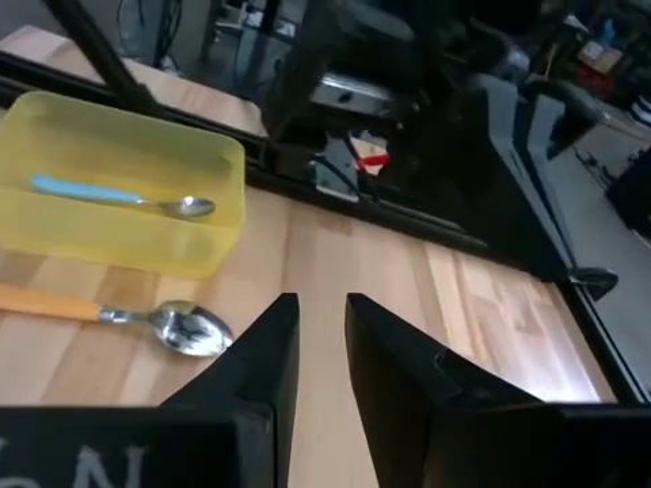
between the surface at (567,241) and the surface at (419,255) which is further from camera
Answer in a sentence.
The surface at (419,255) is more distant.
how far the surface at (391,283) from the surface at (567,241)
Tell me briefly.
27.7cm
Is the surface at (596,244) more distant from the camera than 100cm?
Yes.
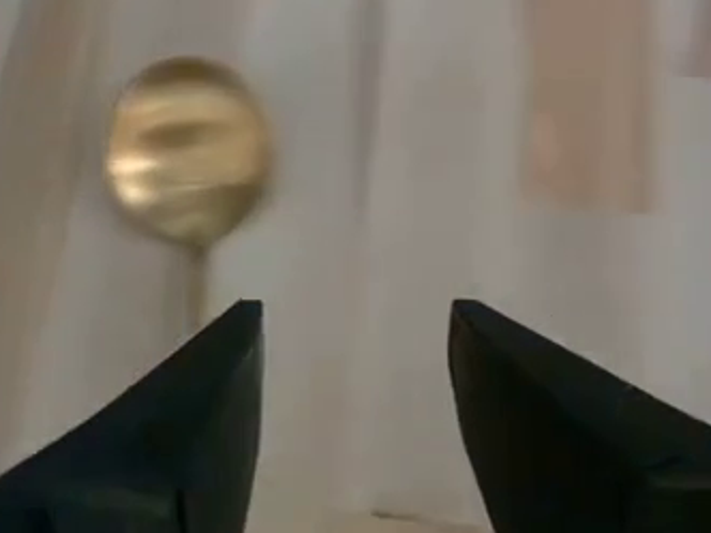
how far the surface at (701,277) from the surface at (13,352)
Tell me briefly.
20.1cm
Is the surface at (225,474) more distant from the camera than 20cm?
No.
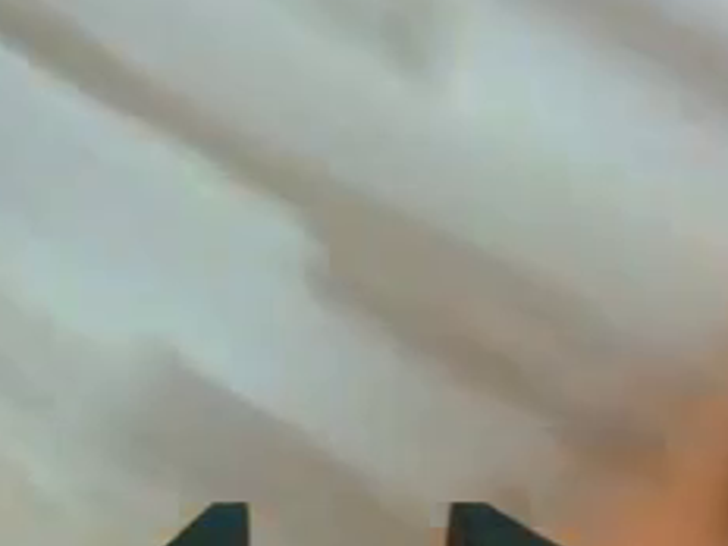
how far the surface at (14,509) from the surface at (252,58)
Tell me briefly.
12.2cm
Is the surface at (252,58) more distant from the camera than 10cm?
Yes.
